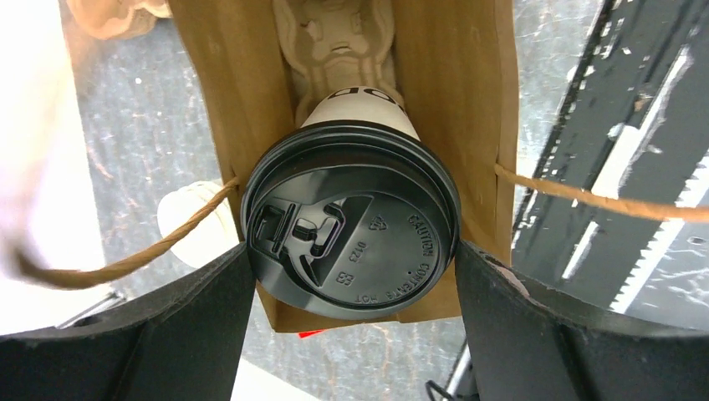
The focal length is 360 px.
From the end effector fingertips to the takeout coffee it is 1.1 inches.
